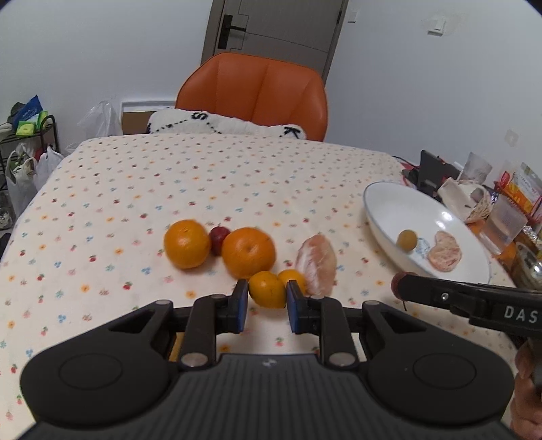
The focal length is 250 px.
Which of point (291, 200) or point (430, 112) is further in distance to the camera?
point (430, 112)

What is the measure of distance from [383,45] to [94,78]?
1741 mm

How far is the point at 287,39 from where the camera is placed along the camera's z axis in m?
1.32

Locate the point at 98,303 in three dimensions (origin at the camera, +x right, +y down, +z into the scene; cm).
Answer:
(-12.9, 5.8, 15.2)

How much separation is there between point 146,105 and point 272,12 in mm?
1010

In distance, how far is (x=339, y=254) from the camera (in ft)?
0.84

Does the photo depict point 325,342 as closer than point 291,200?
Yes

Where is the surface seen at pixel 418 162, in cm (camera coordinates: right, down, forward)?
(69.3, -29.8, 99.6)

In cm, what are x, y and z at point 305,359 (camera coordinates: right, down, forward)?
(1.0, 3.5, 6.0)

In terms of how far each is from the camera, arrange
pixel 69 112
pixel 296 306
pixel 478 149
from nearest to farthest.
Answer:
1. pixel 296 306
2. pixel 478 149
3. pixel 69 112

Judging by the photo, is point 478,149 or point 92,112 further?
point 92,112

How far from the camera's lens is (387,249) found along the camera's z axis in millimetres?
241

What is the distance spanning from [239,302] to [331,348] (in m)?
0.06

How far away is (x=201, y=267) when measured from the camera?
0.20 meters

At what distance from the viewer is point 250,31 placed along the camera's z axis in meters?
1.23

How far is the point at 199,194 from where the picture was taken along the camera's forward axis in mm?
285

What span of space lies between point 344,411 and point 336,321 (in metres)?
0.04

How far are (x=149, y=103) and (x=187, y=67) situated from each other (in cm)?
33.2

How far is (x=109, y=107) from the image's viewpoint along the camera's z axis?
110.6cm

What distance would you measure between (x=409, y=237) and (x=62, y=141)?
1.97 meters

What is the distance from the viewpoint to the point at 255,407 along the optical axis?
44 millimetres

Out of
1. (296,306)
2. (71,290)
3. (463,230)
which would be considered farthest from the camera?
(463,230)

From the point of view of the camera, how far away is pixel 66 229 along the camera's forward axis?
19.4 cm
